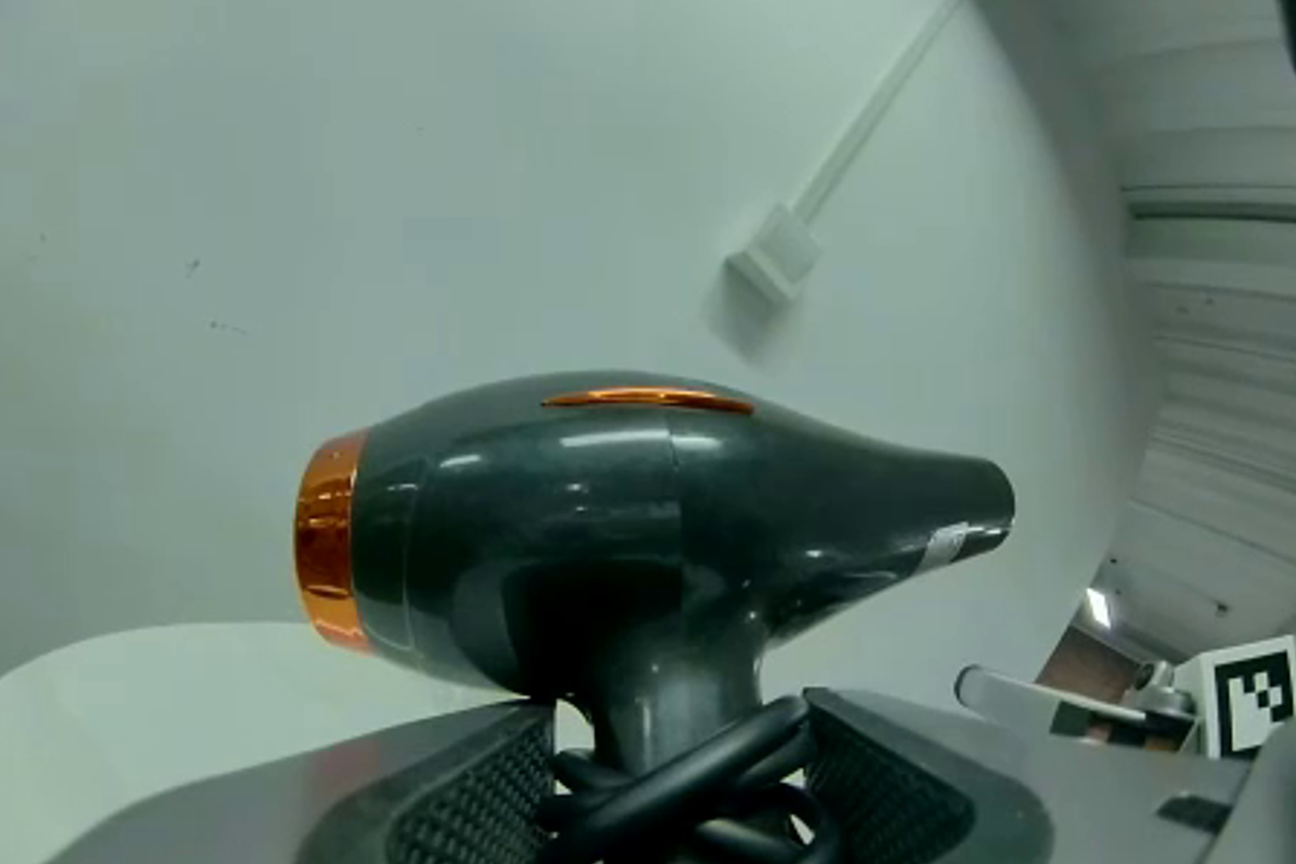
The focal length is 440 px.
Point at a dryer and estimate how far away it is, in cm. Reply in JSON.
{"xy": [621, 523], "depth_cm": 9.9}
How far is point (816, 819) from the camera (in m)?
0.089
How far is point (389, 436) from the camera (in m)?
0.101
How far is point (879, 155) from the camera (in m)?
0.505
